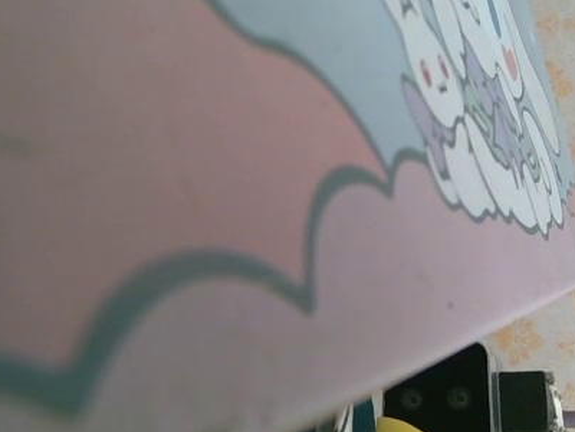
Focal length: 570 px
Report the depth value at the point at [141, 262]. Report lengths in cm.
4.9 centimeters
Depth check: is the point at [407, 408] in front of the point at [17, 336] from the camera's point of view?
no
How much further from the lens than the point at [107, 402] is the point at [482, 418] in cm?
14.7 centimeters
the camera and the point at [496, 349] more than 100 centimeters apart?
no
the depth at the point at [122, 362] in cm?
4.6 centimeters
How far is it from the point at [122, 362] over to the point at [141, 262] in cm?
0.8 centimeters
